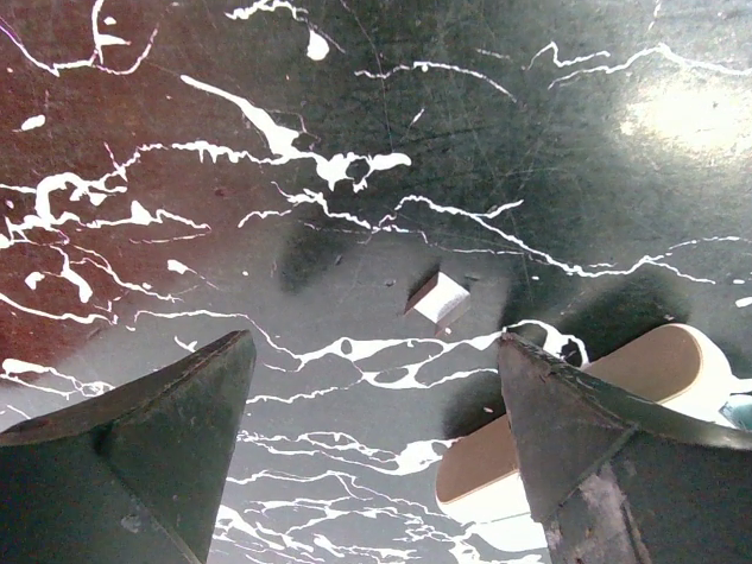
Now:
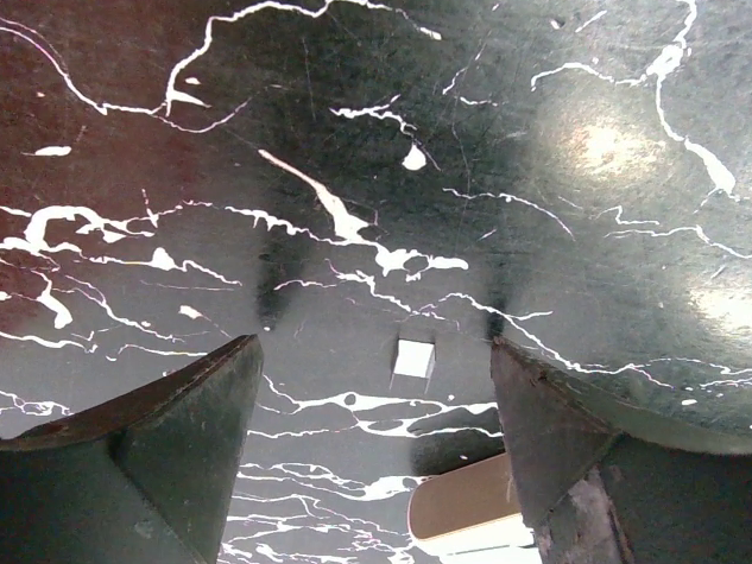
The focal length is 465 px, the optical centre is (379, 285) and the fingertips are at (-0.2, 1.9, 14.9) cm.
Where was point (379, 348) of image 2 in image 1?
[354, 278]
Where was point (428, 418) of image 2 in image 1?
[432, 361]
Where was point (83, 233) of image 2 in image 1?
[76, 200]
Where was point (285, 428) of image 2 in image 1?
[296, 389]
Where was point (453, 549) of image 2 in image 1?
[487, 517]
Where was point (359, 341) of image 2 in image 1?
[332, 273]
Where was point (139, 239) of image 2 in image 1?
[117, 196]
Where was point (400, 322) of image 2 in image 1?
[365, 243]
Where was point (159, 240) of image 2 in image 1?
[132, 193]
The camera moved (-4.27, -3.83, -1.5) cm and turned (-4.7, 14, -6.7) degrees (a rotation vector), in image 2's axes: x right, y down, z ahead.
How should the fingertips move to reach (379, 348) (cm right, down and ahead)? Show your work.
Same point in image 1: (354, 278)
Lens distortion: small
Without the rotation = (354, 278) rotated by (4.7, -14, 6.7) degrees = (239, 229)
Shift in x = 239 - 379 = -140 px
Pixels from centre = 239 - 379 = -140 px
Depth = (focal length * move right - pixels from centre * move ahead) / shift = (465 * (-4.27) - (-140) * (-1.5)) / (-140) = (-1985.55 - 210) / (-140) = -2195.55 / (-140) = 15.7 cm
Right of the camera = (x - centre x) * depth / focal length = (379 - 379) * 15.7 / 465 = 0.0 cm
Down from the camera = (y - centre y) * depth / focal length = (348 - 285) * 15.7 / 465 = 2.1 cm
From the fingertips = (right, down, depth) - fingertips = (0.0, 2.1, 15.7) - (-0.2, 1.9, 14.9) = (0.2, 0.2, 0.8) cm
Would closing now pinch that exact spot? yes
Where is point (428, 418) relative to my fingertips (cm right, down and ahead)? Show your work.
Same point in image 1: (432, 361)
Lens distortion: small
Without the rotation = (432, 361) rotated by (4.7, -14, 6.7) degrees = (311, 321)
Shift in x = 311 - 428 = -117 px
Pixels from centre = 311 - 379 = -68 px
Depth = (focal length * move right - pixels from centre * move ahead) / shift = (465 * (-4.27) - (-68) * (-1.5)) / (-117) = (-1985.55 - 102) / (-117) = -2087.55 / (-117) = 17.8 cm
Right of the camera = (x - centre x) * depth / focal length = (428 - 379) * 17.8 / 465 = 1.9 cm
Down from the camera = (y - centre y) * depth / focal length = (418 - 285) * 17.8 / 465 = 5.1 cm
From the fingertips = (right, down, depth) - fingertips = (1.9, 5.1, 17.8) - (-0.2, 1.9, 14.9) = (2.1, 3.2, 2.9) cm
Would closing now pinch that exact spot? no
